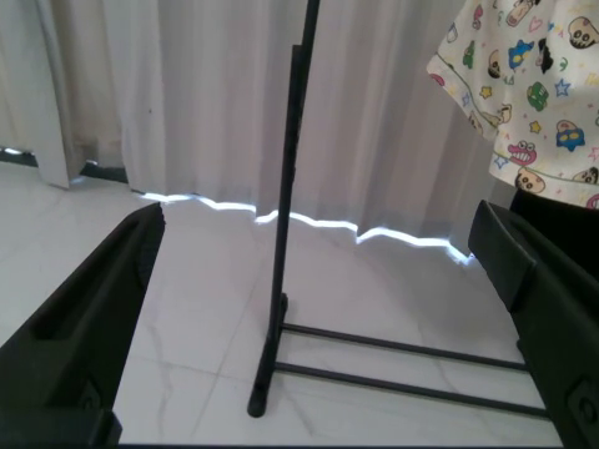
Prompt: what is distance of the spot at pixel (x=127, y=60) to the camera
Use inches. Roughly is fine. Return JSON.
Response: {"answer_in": 53}

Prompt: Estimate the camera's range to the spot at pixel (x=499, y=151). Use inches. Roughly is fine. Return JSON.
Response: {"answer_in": 30}

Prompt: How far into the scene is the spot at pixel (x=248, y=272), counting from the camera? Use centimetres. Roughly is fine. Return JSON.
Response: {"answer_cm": 129}

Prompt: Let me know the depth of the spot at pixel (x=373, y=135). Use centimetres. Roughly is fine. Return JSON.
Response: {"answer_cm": 136}

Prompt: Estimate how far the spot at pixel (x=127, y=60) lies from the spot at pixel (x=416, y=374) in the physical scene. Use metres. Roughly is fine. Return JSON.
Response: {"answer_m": 1.33}

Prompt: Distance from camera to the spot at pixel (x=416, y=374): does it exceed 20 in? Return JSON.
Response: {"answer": true}

